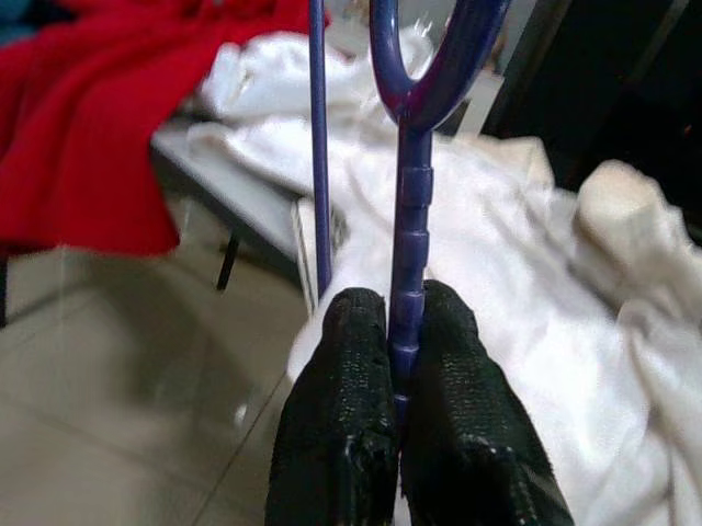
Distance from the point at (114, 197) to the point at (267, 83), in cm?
It comes to 15.2 cm.
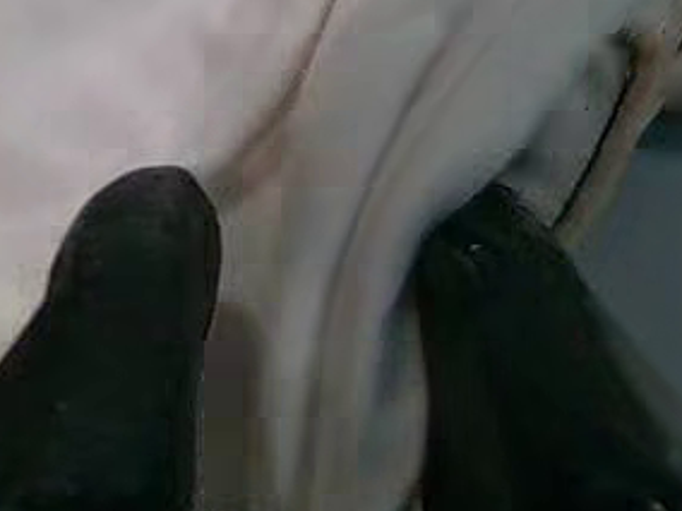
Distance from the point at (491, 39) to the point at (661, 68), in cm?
It comes to 2.4 cm.
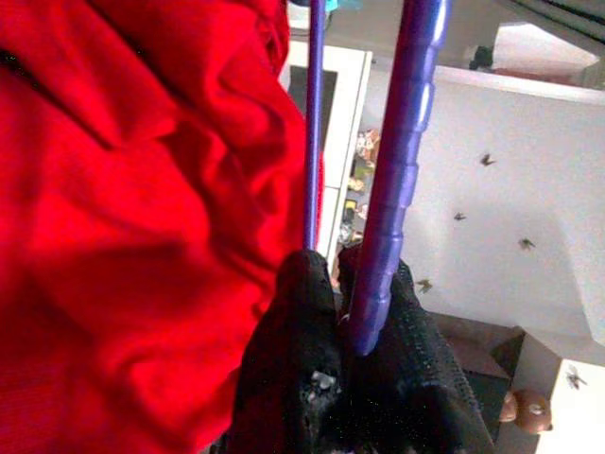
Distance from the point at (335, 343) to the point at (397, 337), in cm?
It comes to 1.0 cm.
